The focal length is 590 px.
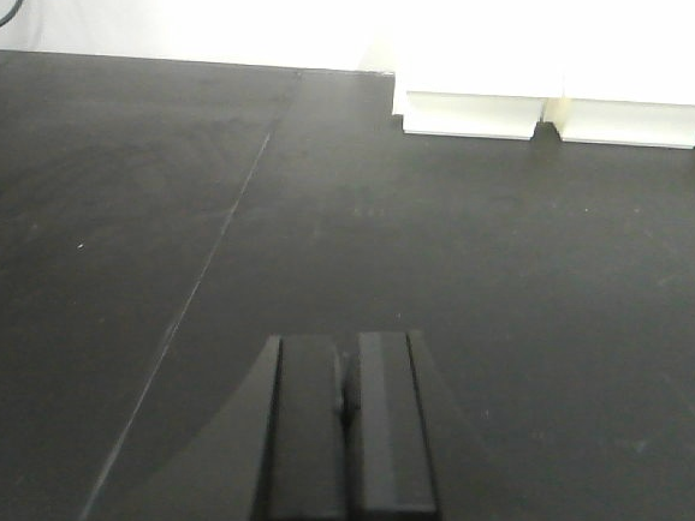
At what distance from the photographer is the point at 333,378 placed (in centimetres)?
9.9

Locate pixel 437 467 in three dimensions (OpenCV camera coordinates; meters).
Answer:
(0.011, 0.026, 0.078)

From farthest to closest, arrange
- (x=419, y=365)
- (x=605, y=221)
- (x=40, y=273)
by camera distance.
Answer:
(x=605, y=221) > (x=40, y=273) > (x=419, y=365)

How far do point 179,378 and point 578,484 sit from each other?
0.199m

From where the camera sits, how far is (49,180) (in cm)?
48.8

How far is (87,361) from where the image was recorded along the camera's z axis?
32.2cm

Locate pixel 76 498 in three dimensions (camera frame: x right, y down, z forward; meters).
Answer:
(-0.114, 0.101, 0.258)

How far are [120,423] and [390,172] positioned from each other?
31.5cm

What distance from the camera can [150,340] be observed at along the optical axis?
13.28 inches

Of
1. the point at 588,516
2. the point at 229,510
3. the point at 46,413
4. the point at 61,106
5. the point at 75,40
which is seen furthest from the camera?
the point at 75,40

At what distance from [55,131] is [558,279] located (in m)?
0.474

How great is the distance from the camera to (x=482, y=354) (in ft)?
1.110

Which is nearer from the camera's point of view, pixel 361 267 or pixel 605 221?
pixel 361 267

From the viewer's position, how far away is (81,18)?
76.7 cm

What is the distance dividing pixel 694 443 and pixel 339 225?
0.839 feet

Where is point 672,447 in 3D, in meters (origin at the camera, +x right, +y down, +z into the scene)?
(0.156, 0.089, 0.294)

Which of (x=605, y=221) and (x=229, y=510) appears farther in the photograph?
(x=605, y=221)

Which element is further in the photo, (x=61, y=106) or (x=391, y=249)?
(x=61, y=106)

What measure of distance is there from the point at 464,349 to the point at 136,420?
177mm

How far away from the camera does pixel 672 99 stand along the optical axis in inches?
21.26

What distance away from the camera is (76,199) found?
462 millimetres

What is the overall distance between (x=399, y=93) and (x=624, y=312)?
318mm

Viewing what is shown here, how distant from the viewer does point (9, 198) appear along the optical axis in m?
0.460
